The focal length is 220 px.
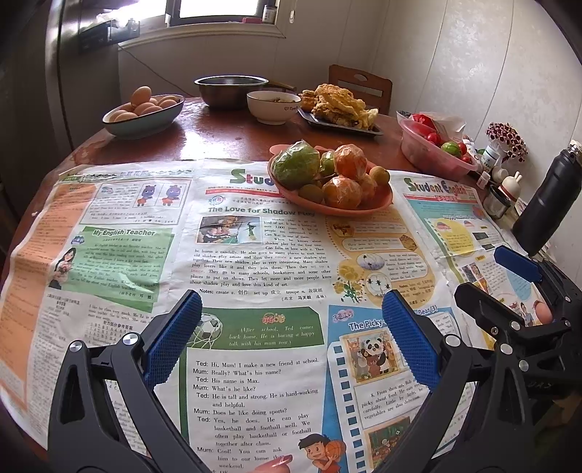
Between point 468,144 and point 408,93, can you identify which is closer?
point 468,144

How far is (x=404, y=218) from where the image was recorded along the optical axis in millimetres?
270

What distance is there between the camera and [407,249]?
231 mm

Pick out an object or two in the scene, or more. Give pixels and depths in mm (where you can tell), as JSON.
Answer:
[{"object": "black bottle", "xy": [549, 204]}, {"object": "wrapped green fruit", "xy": [295, 166], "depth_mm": 217}, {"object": "pink plate", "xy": [378, 206]}]

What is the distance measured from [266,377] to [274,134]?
0.383 metres

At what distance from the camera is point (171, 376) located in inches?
4.38

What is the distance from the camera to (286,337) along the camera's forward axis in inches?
5.85

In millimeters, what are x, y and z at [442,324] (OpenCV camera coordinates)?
(146, 88, 167)

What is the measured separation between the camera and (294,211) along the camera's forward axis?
9.54 inches

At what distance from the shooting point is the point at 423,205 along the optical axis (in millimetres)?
307

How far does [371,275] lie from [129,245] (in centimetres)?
23.3

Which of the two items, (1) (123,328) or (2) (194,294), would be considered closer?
(2) (194,294)

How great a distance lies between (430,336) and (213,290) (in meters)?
0.150

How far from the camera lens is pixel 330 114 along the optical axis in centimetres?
47.2

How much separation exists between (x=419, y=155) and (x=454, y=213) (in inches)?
5.54

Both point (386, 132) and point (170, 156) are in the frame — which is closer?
point (170, 156)

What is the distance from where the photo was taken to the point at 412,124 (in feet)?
1.483

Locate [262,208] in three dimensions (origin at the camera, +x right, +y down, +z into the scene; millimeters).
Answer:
(-30, -26, 236)
